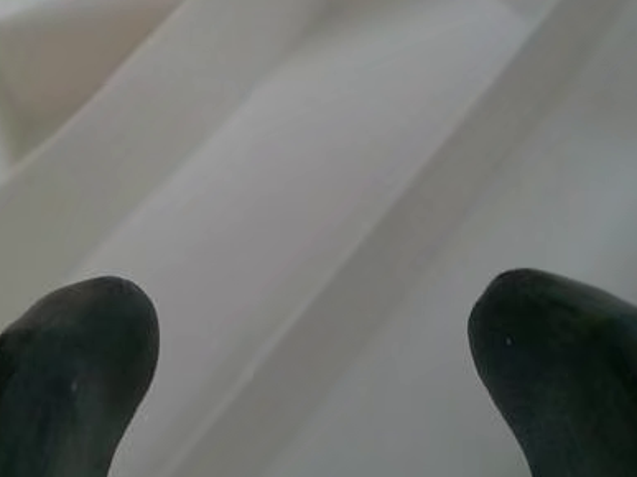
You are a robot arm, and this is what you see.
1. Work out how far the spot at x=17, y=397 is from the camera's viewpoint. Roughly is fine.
Close to 0.06 meters.
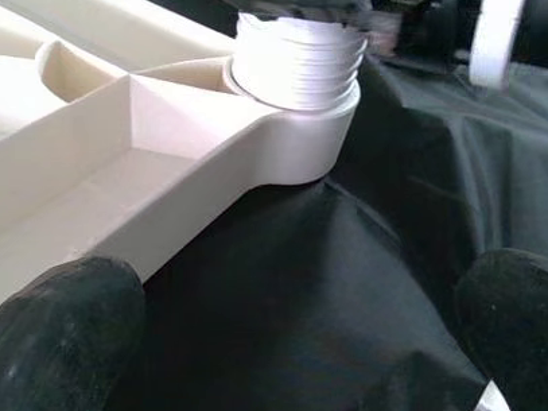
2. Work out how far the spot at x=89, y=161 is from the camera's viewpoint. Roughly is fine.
Close to 0.17 meters.
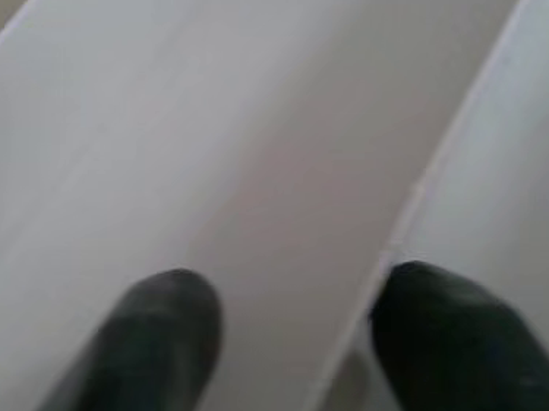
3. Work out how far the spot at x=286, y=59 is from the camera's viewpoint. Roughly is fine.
Close to 0.15 meters.
